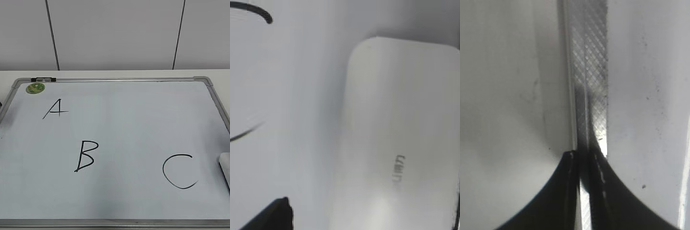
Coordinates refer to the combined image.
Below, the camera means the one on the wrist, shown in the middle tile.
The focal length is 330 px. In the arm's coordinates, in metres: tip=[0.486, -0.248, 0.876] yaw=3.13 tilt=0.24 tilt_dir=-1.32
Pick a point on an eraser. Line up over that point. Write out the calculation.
Eraser: pixel (396, 162)
Where the gripper would land: (378, 186)
Offset right in the image ≈ 0.008 m
Offset up in the image ≈ 0.011 m
Image right, in the arm's axes = (cos(yaw), sin(yaw)) = (cos(3.13), sin(3.13)) = (-1.000, 0.012)
Image up, in the arm's axes = (-sin(yaw), cos(yaw)) = (-0.012, -1.000)
Move = offset right × image right + offset up × image up = 0.008 × (-1.000, 0.012) + 0.011 × (-0.012, -1.000) = (-0.008, -0.011) m
New position = tip + move = (0.486, -0.248) + (-0.008, -0.011) = (0.478, -0.259) m
Length of the move = √((-0.008)² + (-0.011)²) = 0.014 m
Lined up to begin with (within 0.02 m)? 0.014 < 0.02, so yes
